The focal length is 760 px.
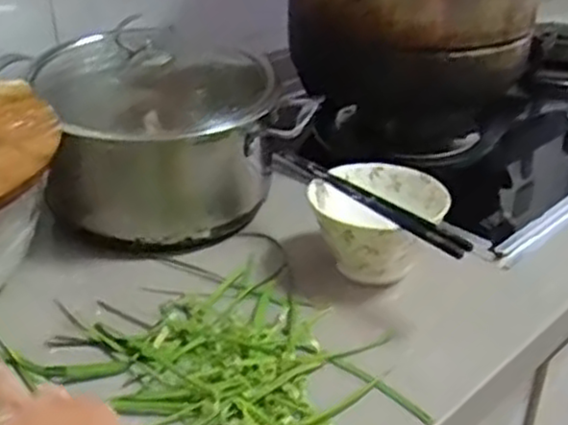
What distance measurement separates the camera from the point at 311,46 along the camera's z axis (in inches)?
35.93

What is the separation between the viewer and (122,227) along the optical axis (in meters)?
0.716

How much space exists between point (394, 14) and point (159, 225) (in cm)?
32.1

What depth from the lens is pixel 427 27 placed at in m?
0.780

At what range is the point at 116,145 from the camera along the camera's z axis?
0.682 metres

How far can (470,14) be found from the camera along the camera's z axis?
30.12 inches

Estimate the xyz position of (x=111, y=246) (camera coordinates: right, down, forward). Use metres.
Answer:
(-0.162, 0.033, 0.725)

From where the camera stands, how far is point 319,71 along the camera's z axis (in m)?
0.934

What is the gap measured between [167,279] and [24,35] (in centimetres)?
33.4

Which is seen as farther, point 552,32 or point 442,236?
point 552,32

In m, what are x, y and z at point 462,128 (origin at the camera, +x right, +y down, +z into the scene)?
(0.224, -0.105, 0.948)

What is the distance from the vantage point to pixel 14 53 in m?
0.826

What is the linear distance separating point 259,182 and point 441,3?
0.839 ft

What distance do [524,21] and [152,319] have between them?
0.527 metres

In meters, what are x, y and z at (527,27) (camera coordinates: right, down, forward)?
(0.275, -0.209, 0.861)

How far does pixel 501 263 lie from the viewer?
0.710 m

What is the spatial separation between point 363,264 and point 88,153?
0.264 m

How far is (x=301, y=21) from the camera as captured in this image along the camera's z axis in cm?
89.9

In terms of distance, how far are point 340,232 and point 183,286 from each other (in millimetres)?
151
